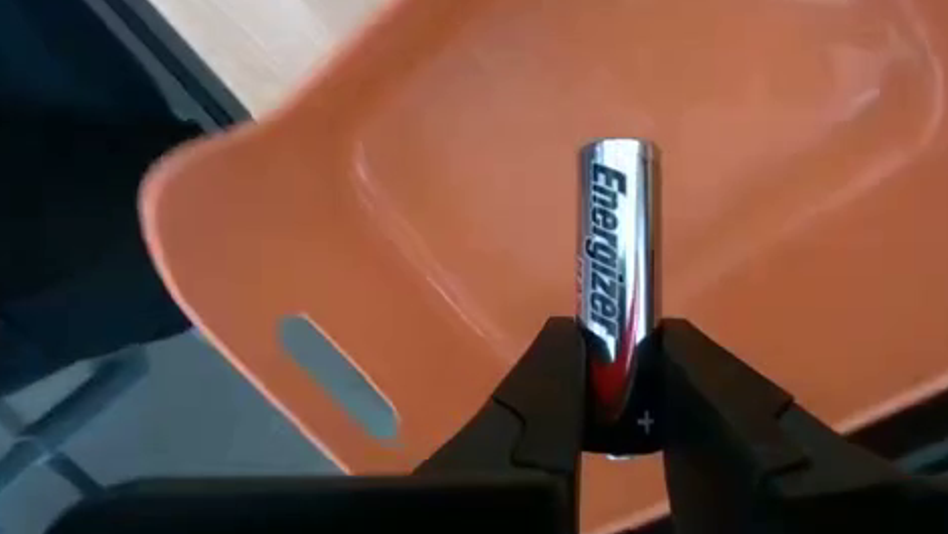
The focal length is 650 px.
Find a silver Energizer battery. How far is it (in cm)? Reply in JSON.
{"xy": [618, 315], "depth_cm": 9.7}
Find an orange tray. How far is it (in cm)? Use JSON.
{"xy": [783, 17], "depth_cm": 18.5}
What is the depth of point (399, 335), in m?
0.214
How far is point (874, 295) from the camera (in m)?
0.170
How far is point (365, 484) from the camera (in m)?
0.036
